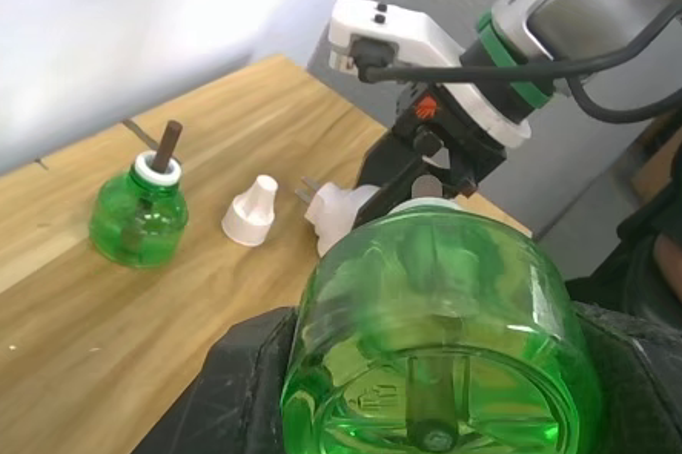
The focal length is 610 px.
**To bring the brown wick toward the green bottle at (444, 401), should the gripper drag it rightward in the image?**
Yes

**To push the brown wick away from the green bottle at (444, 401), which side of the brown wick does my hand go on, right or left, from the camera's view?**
Right

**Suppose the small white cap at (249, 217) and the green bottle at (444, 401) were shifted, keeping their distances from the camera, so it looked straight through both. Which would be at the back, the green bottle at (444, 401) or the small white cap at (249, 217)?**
The small white cap

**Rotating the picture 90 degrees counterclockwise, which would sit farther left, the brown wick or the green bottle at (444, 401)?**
The brown wick

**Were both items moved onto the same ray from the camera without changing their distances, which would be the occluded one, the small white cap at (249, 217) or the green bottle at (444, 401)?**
The small white cap

